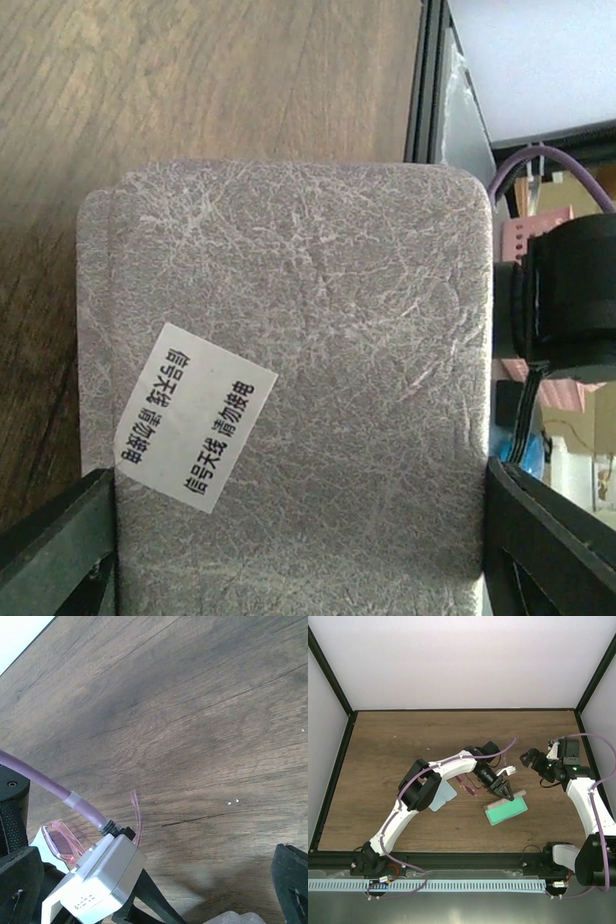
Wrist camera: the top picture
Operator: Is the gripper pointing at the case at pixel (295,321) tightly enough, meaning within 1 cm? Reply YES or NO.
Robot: NO
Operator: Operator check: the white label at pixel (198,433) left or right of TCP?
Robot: The white label at pixel (198,433)? left.
